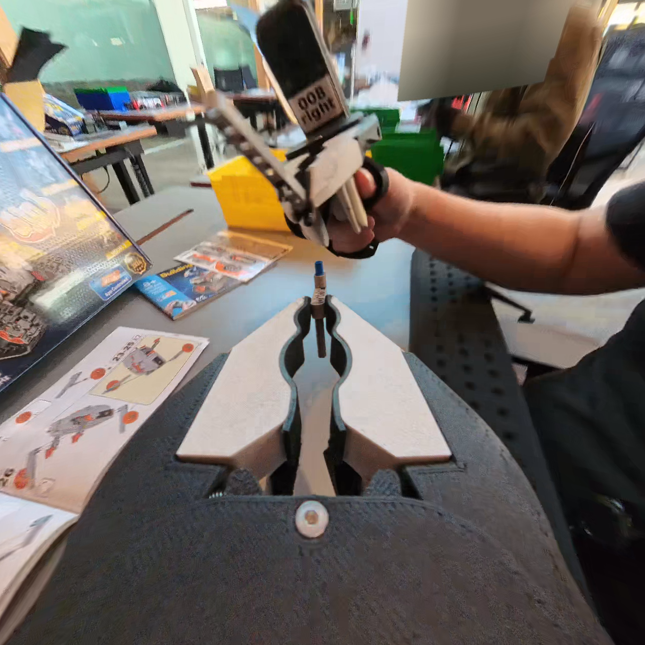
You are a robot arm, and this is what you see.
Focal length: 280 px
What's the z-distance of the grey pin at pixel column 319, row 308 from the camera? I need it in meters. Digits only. 0.135
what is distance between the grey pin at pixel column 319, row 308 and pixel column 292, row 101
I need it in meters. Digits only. 0.213
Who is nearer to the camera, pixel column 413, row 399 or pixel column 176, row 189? pixel column 413, row 399
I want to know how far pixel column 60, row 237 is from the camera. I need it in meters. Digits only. 0.318
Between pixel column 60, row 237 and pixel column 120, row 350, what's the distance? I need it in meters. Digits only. 0.146
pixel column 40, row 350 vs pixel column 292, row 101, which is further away pixel column 40, row 350
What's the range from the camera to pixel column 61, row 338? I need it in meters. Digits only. 0.303
